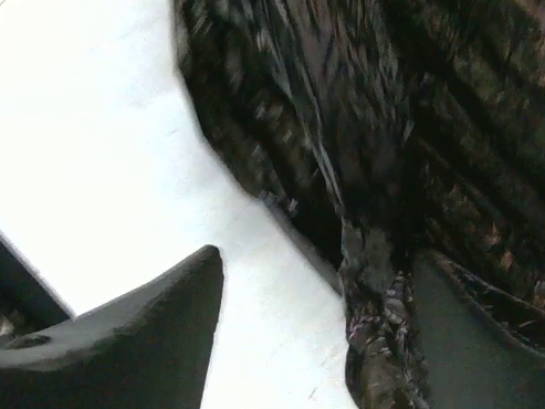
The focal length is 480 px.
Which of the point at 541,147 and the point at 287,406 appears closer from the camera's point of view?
the point at 541,147

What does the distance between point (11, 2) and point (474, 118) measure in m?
0.17

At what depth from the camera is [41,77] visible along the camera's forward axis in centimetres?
18.5

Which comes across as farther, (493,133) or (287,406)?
(287,406)

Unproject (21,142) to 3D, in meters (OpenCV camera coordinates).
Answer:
(-0.091, -0.023, 0.183)

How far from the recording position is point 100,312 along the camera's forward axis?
0.10 m

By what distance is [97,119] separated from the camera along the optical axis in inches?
7.70

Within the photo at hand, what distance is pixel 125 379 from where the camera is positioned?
7.9 centimetres

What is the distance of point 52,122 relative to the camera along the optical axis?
0.19 metres

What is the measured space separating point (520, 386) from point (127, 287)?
0.17 meters

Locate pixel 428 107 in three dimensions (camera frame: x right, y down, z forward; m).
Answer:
(0.042, -0.026, 0.124)

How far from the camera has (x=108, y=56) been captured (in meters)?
0.20

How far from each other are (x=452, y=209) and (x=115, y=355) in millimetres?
95

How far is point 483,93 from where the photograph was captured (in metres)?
0.12

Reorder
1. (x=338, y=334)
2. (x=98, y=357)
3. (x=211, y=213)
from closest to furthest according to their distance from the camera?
(x=98, y=357) → (x=211, y=213) → (x=338, y=334)

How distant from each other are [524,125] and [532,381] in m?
0.07

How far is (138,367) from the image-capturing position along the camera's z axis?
8.5 centimetres
